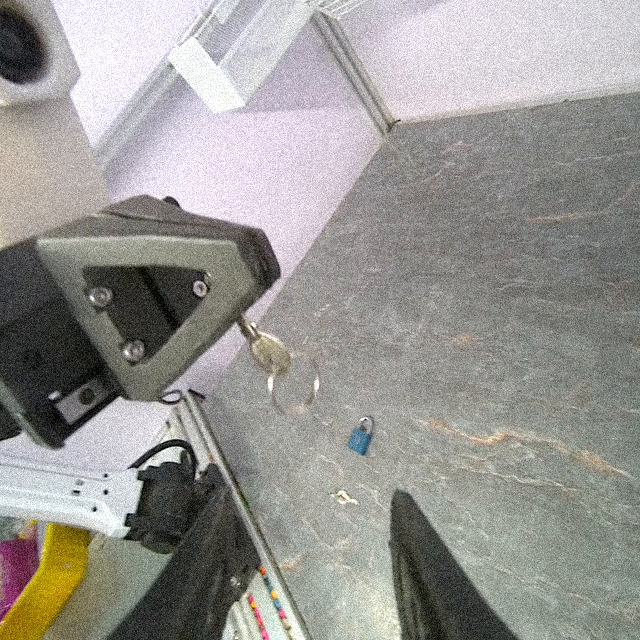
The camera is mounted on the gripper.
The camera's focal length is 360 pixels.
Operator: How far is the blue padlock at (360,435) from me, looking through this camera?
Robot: 447mm
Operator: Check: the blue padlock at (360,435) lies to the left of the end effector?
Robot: No
